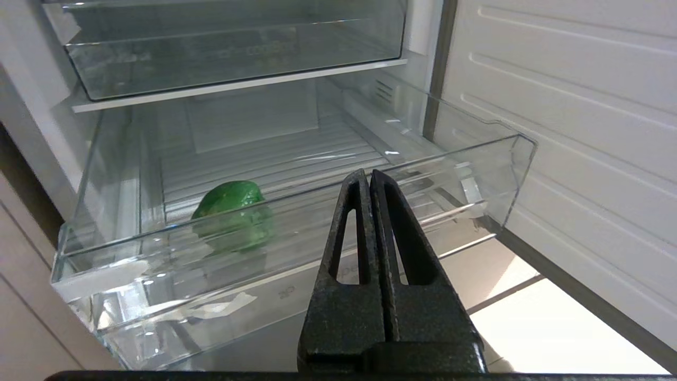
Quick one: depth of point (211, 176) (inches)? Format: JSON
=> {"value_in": 19.9}
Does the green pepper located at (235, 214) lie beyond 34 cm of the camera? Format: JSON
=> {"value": false}
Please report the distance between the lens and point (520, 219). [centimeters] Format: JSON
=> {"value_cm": 40.7}
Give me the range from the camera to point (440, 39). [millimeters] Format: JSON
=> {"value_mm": 433}
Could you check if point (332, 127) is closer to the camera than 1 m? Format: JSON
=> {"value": true}
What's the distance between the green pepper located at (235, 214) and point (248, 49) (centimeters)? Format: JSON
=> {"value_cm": 26.2}
